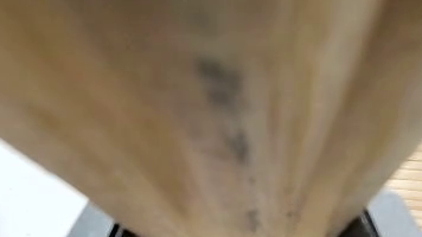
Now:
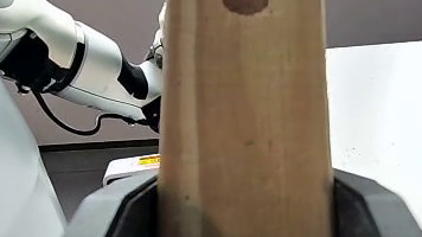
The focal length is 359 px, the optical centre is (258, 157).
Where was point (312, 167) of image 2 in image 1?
moved
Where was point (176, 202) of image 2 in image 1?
moved
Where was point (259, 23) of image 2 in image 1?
moved
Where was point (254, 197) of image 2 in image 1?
moved
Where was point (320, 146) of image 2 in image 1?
moved
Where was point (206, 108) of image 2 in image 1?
moved
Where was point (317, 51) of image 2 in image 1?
moved
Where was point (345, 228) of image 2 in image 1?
on the gripper
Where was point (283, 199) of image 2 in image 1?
moved
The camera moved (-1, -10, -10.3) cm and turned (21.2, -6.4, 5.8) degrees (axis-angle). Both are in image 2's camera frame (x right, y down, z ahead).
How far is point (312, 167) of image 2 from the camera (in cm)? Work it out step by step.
Same point in image 1: it moved, so can't triangulate
Depth by eye ≈ 8.4 cm
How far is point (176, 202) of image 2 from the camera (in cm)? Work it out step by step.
Same point in image 1: it moved, so can't triangulate
Depth by eye ≈ 8.2 cm
